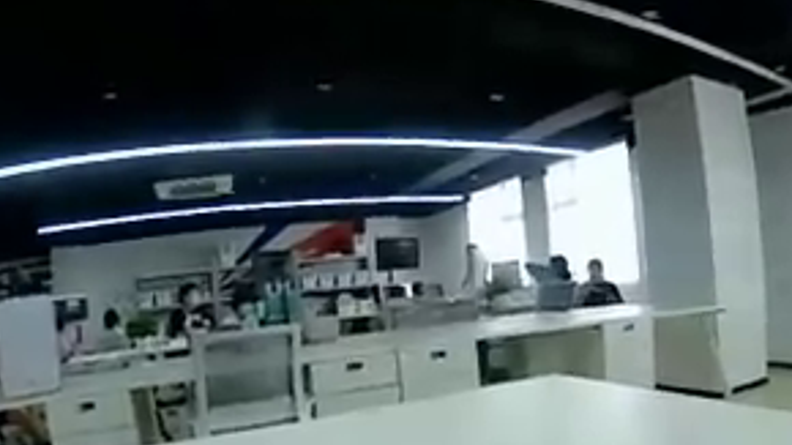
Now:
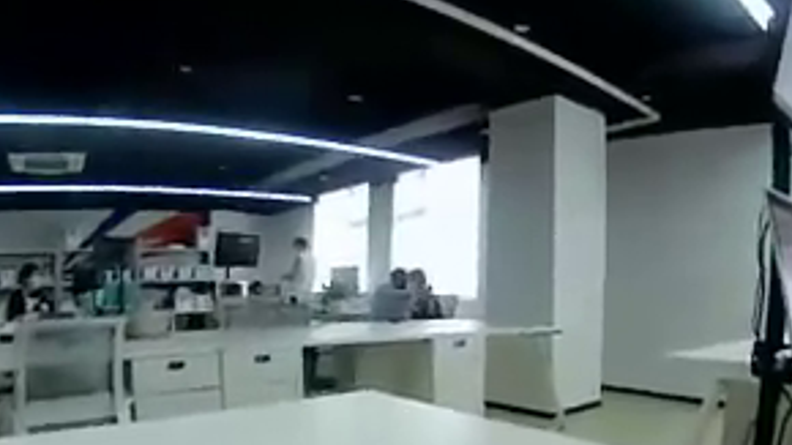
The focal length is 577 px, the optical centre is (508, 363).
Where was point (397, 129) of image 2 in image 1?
[540, 123]
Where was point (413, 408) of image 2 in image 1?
[595, 386]
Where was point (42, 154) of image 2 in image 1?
[187, 180]
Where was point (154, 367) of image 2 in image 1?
[332, 369]
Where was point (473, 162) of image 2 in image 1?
[620, 148]
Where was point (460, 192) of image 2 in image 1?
[610, 179]
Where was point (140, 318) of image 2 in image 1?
[308, 324]
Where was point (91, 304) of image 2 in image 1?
[254, 316]
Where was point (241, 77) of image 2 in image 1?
[380, 89]
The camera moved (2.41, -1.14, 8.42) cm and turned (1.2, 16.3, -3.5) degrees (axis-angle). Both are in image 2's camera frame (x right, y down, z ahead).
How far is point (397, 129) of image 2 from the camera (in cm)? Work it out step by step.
Match in image 1: (540, 123)
Lens distortion: too large to triangulate
Estimated depth ≈ 523.8 cm
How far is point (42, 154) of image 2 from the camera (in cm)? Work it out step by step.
Match in image 1: (187, 180)
Lens distortion: too large to triangulate
Estimated depth ≈ 398.2 cm
